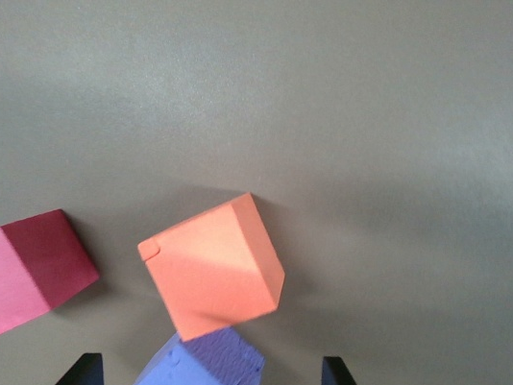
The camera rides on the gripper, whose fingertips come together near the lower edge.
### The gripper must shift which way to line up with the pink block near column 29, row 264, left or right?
left

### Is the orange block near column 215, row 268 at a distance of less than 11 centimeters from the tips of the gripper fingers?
yes

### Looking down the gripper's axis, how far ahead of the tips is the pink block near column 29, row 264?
6.5 centimeters

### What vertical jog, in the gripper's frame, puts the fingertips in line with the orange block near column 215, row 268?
up 4.1 centimeters

